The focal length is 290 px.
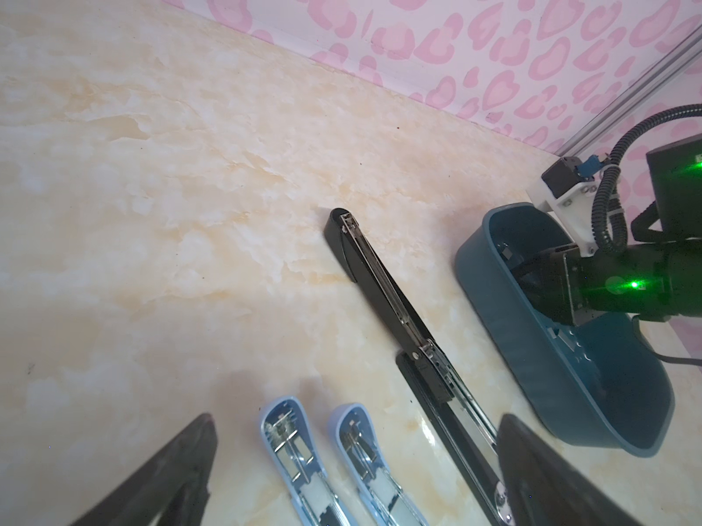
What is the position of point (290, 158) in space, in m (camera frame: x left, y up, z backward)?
(0.067, 0.109, -0.327)

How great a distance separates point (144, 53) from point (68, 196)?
189 millimetres

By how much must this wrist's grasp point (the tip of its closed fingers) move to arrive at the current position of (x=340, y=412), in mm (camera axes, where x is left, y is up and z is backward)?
(7, -37, -90)

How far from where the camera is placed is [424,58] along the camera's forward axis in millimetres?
510

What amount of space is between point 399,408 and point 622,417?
239mm

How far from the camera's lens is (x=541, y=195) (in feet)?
0.983

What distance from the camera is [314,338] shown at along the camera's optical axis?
241 mm

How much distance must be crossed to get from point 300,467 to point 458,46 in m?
0.607

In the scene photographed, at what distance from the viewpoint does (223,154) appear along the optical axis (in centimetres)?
29.1

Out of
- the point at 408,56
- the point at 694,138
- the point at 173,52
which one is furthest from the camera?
the point at 408,56

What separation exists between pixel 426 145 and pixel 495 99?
0.847ft

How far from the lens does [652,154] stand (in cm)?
21.0

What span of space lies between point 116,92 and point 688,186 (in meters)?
0.465

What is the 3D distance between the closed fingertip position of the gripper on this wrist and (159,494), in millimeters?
51

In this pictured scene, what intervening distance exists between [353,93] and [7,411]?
47.1cm

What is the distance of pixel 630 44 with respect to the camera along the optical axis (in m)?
0.550

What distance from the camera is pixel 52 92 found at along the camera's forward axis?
24.8 cm

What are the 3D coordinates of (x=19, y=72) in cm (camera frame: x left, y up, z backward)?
(27.4, 14.9, -24.5)

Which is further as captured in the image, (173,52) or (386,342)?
(173,52)

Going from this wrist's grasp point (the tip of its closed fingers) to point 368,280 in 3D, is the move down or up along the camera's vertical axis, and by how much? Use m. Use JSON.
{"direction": "up", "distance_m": 0.036}

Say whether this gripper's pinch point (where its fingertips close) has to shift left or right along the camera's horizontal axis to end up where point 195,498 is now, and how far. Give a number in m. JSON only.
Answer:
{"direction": "left", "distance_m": 0.044}

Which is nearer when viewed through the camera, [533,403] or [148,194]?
[148,194]

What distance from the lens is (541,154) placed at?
674 mm

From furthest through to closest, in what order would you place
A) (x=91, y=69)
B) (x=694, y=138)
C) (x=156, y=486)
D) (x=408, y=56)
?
(x=408, y=56), (x=91, y=69), (x=694, y=138), (x=156, y=486)

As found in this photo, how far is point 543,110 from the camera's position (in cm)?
63.8

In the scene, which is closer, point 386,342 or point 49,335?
point 49,335

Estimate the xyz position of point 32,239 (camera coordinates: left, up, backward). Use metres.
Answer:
(0.208, 0.014, -0.193)
